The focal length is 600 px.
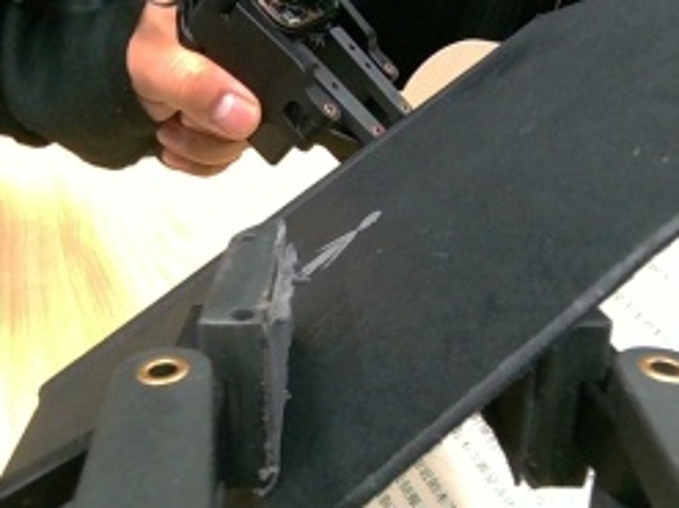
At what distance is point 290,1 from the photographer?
217 mm

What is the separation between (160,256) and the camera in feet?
1.264

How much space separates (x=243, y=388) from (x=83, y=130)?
0.699ft

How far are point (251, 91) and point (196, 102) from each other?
2.0cm

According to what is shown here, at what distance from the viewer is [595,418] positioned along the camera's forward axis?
72 mm

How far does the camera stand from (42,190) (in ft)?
1.307

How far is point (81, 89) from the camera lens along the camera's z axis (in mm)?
235

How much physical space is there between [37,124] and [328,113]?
0.132m

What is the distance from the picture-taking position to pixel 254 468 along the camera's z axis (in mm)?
72

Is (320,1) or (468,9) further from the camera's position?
(468,9)

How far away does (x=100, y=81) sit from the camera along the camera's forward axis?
0.231 m

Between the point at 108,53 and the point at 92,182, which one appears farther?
the point at 92,182

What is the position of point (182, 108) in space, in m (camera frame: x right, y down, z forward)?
(-0.058, -0.054, 0.217)

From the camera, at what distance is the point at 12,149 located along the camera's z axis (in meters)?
0.421

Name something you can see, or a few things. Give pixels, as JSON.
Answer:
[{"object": "black cover", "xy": [573, 174]}]

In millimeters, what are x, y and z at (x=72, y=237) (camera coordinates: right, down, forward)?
(-169, -11, 375)

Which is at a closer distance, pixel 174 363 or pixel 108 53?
pixel 174 363
